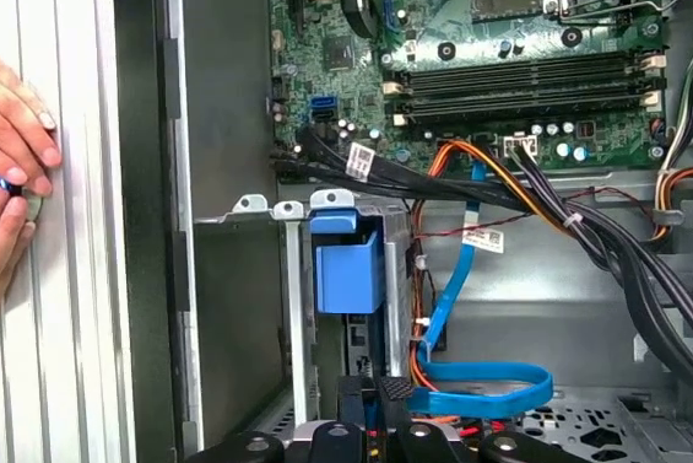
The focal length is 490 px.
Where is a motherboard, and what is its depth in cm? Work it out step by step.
Location: (428, 27)
Endpoints: (271, 39), (662, 39)
Span in the image = 662 − 271 = 391 px
Actual span ≈ 24.6 cm
Distance = focal length × actual span ÷ span in the image = 490 × 24.6 ÷ 391 = 30.8 cm
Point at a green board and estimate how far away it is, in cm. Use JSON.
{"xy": [319, 63], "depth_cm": 33.6}
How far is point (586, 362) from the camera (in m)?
0.315
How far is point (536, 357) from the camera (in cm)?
32.3
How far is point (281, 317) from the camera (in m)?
0.350
